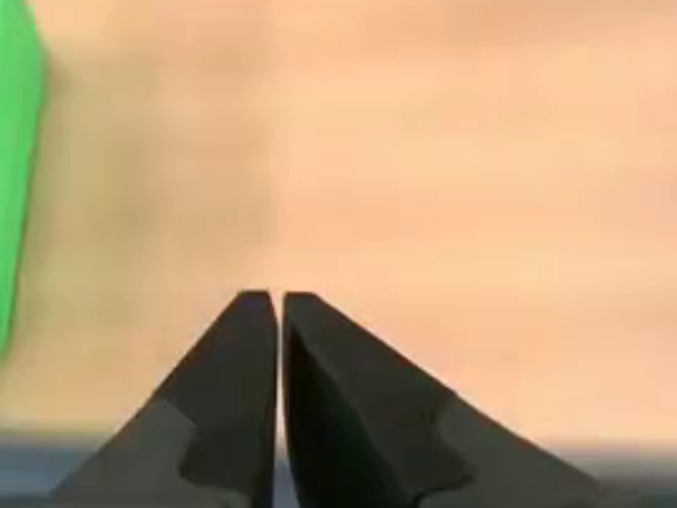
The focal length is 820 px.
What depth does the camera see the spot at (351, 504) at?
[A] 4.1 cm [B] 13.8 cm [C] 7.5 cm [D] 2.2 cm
C

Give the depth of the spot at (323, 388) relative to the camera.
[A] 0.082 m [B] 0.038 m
A

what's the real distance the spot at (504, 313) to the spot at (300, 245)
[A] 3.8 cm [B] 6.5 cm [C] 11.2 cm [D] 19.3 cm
B

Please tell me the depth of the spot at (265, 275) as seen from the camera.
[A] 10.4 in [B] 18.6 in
A

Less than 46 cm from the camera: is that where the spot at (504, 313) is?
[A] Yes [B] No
A

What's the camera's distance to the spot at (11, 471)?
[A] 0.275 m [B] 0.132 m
A

